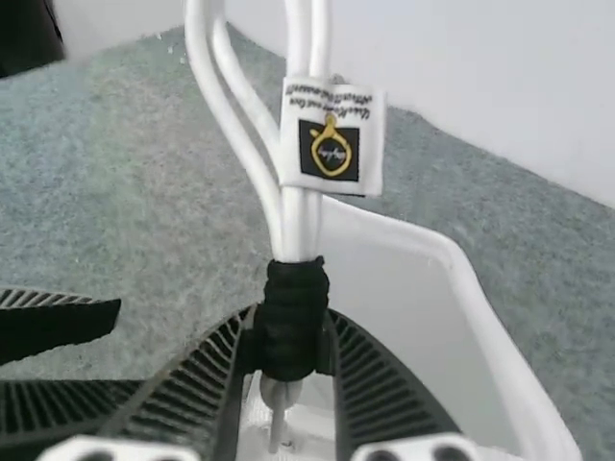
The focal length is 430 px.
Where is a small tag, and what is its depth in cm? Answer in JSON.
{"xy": [332, 127], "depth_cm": 11.2}
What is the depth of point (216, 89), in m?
0.125
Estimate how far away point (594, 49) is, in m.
0.327
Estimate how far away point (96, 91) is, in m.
0.444
